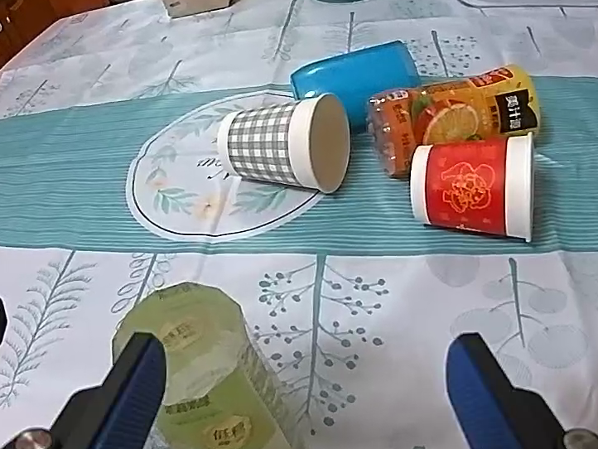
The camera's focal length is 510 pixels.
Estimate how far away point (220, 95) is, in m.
0.525
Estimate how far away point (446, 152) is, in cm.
31.3
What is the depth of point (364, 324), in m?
0.300
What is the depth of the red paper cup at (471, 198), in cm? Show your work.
Actual size ≈ 5.6 cm
Endpoints: (471, 141), (471, 230)
Apparent size = 230 - 141 = 89 px
Depth = focal length · actual size / apparent size = 510 · 5.6 / 89 = 32.1 cm
